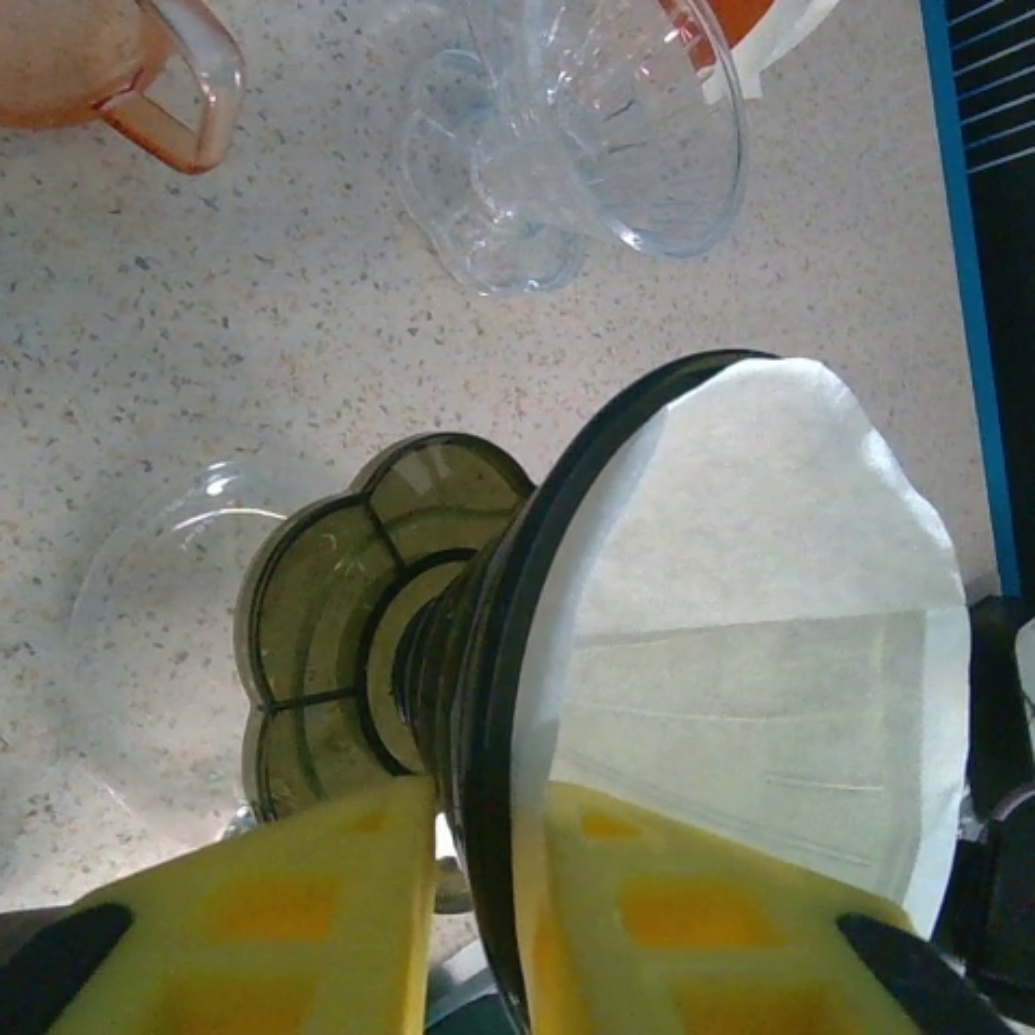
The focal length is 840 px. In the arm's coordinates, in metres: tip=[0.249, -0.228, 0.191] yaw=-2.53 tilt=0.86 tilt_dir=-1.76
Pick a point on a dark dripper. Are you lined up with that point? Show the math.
Dark dripper: pixel (352, 647)
Going straight down, the gripper lands at: (72, 682)
Offset right in the image ≈ 0.023 m
Offset up in the image ≈ 0.016 m
Image right, in the arm's axes = (cos(yaw), sin(yaw)) = (cos(-2.53), sin(-2.53)) = (-0.819, -0.574)
Image up, in the arm's axes = (-sin(yaw), cos(yaw)) = (0.574, -0.819)
Move = offset right · image right + offset up · image up = 0.023 · (-0.819, -0.574) + 0.016 · (0.574, -0.819) = (-0.010, -0.026) m
New position = tip + move = (0.249, -0.228) + (-0.010, -0.026) = (0.239, -0.254) m
Length of the move = √((-0.010)² + (-0.026)²) = 0.028 m
Lined up (within 0.02 m)? 0.028 ≥ 0.02, so no
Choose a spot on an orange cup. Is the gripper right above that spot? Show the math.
Orange cup: pixel (83, 65)
Going straight down, the gripper lands at: (72, 682)
Offset right in the image ≈ -0.006 m
Offset up in the image ≈ 0.175 m
Image right, in the arm's axes = (cos(yaw), sin(yaw)) = (cos(-2.53), sin(-2.53)) = (-0.819, -0.574)
Image up, in the arm's axes = (-sin(yaw), cos(yaw)) = (0.574, -0.819)
Move = offset right · image right + offset up · image up = -0.006 · (-0.819, -0.574) + 0.175 · (0.574, -0.819) = (0.105, -0.140) m
New position = tip + move = (0.249, -0.228) + (0.105, -0.140) = (0.354, -0.368) m
Length of the move = √(0.105² + (-0.140)²) = 0.175 m
Lined up (within 0.02 m)? 0.175 ≥ 0.02, so no
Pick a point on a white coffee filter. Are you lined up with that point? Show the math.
White coffee filter: pixel (751, 583)
Going straight down, the gripper lands at: (72, 682)
Offset right in the image ≈ 0.069 m
Offset up in the image ≈ 0.027 m
Image right, in the arm's axes = (cos(yaw), sin(yaw)) = (cos(-2.53), sin(-2.53)) = (-0.819, -0.574)
Image up, in the arm's axes = (-sin(yaw), cos(yaw)) = (0.574, -0.819)
Move = offset right · image right + offset up · image up = 0.069 · (-0.819, -0.574) + 0.027 · (0.574, -0.819) = (-0.041, -0.062) m
New position = tip + move = (0.249, -0.228) + (-0.041, -0.062) = (0.208, -0.290) m
Length of the move = √((-0.041)² + (-0.062)²) = 0.074 m
Lined up (within 0.02 m)? 0.074 ≥ 0.02, so no
